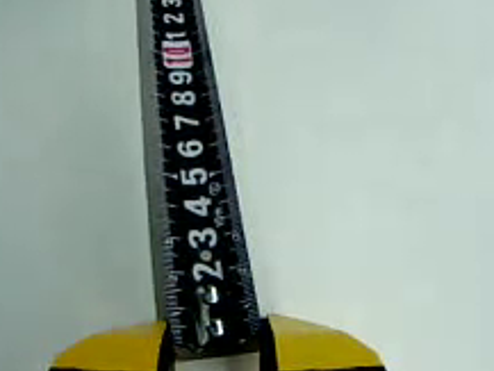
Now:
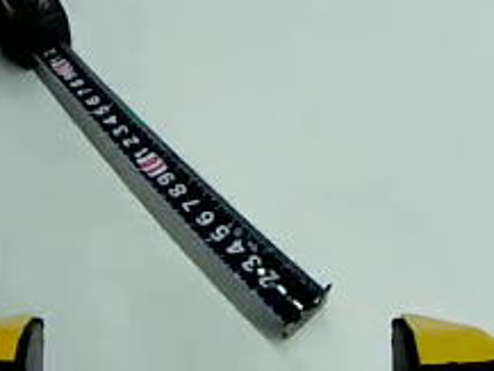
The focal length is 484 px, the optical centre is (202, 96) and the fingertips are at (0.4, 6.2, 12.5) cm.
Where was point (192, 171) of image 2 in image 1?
[214, 86]
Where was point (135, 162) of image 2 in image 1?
[160, 44]
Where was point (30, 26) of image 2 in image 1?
out of view
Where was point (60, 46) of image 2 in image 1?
out of view
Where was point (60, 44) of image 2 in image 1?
out of view
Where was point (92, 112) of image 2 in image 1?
out of view
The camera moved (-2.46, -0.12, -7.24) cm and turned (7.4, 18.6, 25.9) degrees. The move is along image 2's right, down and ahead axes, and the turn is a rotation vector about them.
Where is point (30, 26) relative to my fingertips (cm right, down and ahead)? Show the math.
Match in image 1: out of view, so can't triangulate
Depth ≈ 28.7 cm
Right of the camera ≈ -10.8 cm
Down from the camera ≈ -4.4 cm
From the fingertips = (right, down, depth) − fingertips = (-10.8, -4.4, 28.7) − (0.4, 6.2, 12.5) = (-11.2, -10.6, 16.2) cm
Between the fingers? no
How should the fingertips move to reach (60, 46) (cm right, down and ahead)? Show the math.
Match in image 1: out of view, so can't triangulate
Depth ≈ 29.8 cm
Right of the camera ≈ -9.1 cm
Down from the camera ≈ -3.2 cm
From the fingertips = (right, down, depth) − fingertips = (-9.1, -3.2, 29.8) − (0.4, 6.2, 12.5) = (-9.5, -9.4, 17.3) cm
Between the fingers? no
